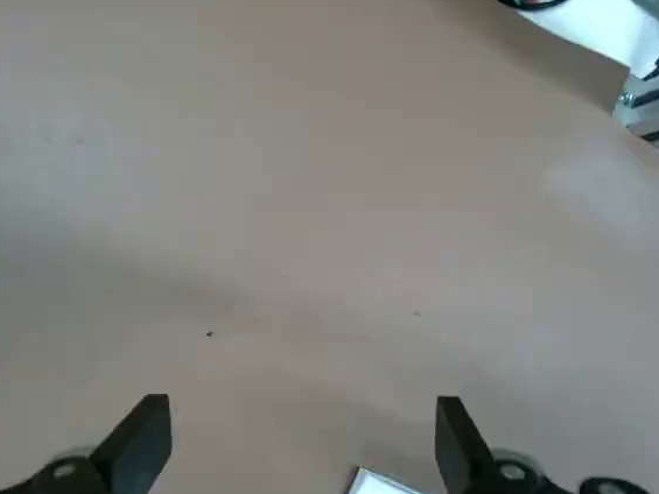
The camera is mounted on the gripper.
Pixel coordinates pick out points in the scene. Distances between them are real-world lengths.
Between the spot at pixel (601,90) and the spot at pixel (400,374), the distance is 10 inches.
The Euclidean distance from the spot at pixel (449,283) to the spot at pixel (140,206) measures 8 inches.
The spot at pixel (196,91) has a depth from the camera of 12 inches.
Going straight from the spot at pixel (96,241) to the spot at pixel (177,327) covers 3 inches.
The depth of the spot at pixel (400,374) is 12 inches.
In camera coordinates, the spot at pixel (177,327) has a depth of 12 inches.
